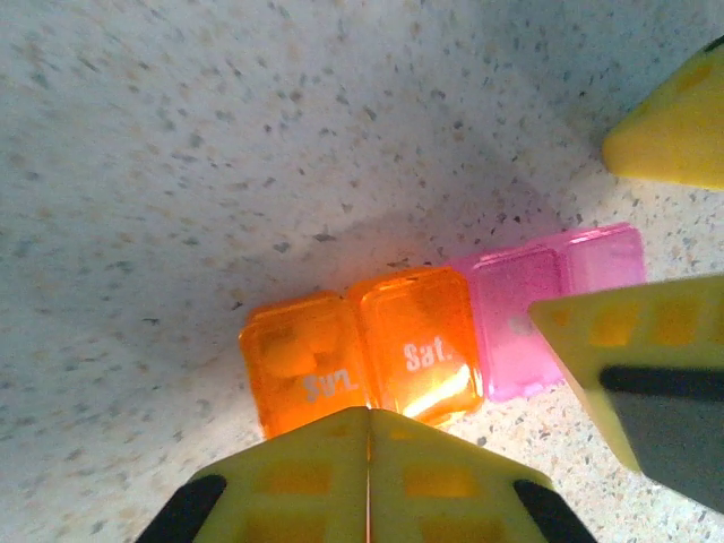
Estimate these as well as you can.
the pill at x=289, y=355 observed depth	10.2 cm
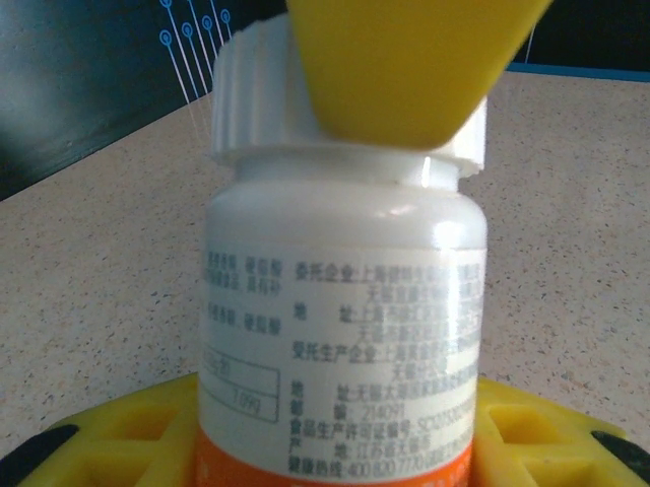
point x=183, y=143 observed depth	45.6 cm
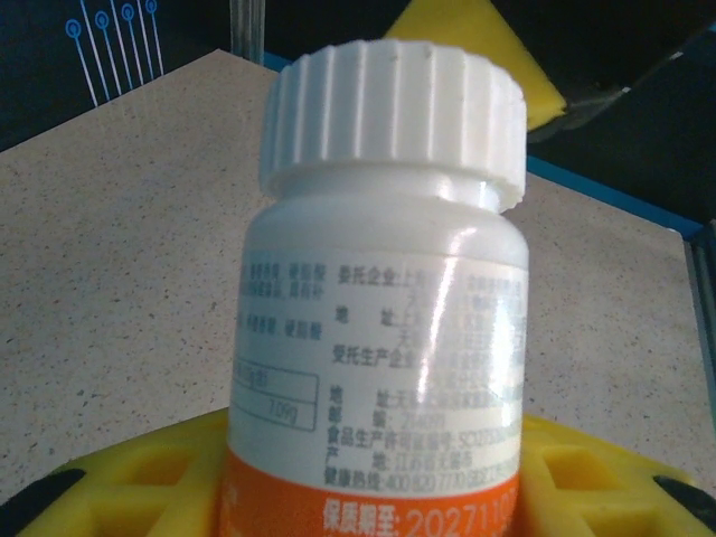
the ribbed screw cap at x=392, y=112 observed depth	5.9 cm
